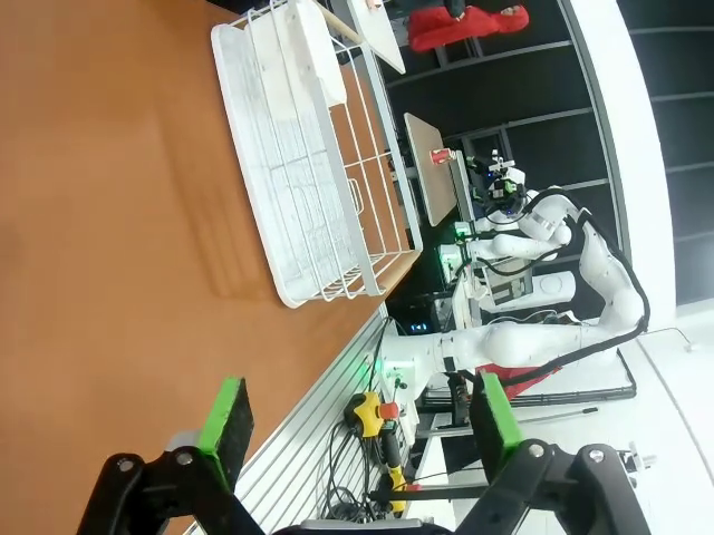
### Compared to the spot at <107, 344>, how much farther from the lens is the spot at <343, 253>?
Options: 46.2cm | 30.6cm | 105.1cm | 69.7cm
46.2cm

### If you measured from the camera, would the spot at <504, 149> or the spot at <589, 512> be closer?
Options: the spot at <589, 512> | the spot at <504, 149>
the spot at <589, 512>

### Please tell me the depth of the spot at <632, 203> as seen from the camera.
Options: 354.1cm | 981.0cm | 589.4cm | 1632.7cm
354.1cm

### Estimate how far from the lens the spot at <701, 291> is.
Options: 703.9cm | 1338.8cm | 370.1cm
370.1cm

### Need depth of the spot at <276, 346> from the camera.
Options: 51.3cm | 81.9cm
51.3cm

